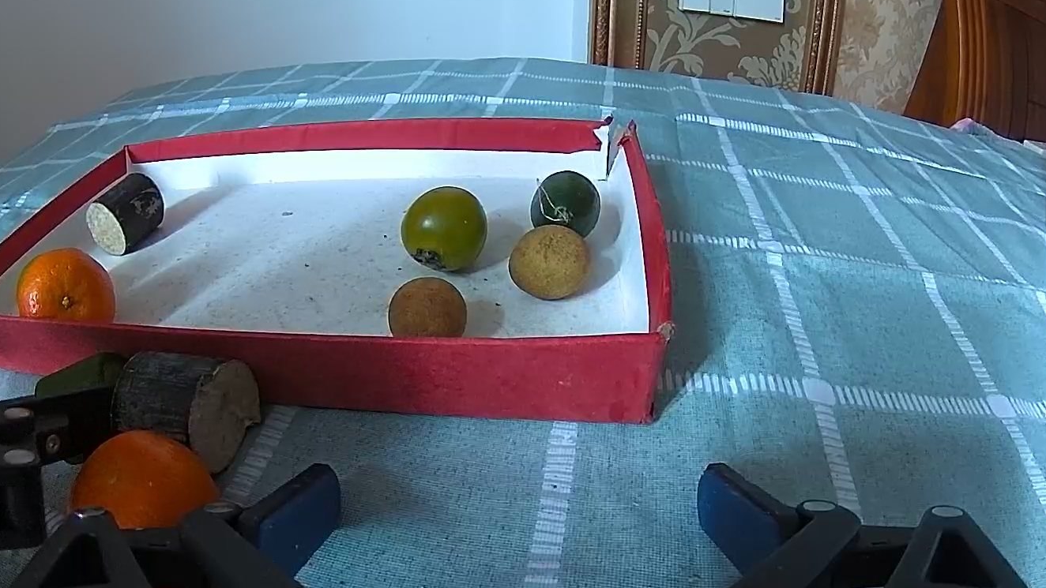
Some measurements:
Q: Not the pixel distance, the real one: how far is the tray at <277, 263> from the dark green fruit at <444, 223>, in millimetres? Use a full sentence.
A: The estimated distance from the dark green fruit at <444, 223> to the tray at <277, 263> is 84 millimetres.
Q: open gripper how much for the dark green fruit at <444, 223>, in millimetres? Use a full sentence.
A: The dark green fruit at <444, 223> measures 34 millimetres across.
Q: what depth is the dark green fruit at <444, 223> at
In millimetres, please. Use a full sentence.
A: The distance from the camera to the dark green fruit at <444, 223> is 229 millimetres.
